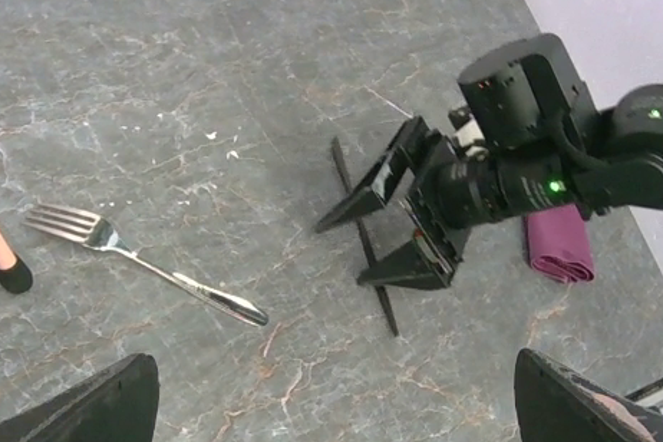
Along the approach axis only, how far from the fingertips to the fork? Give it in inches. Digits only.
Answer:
9.3
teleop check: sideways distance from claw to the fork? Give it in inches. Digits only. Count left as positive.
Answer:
7.5
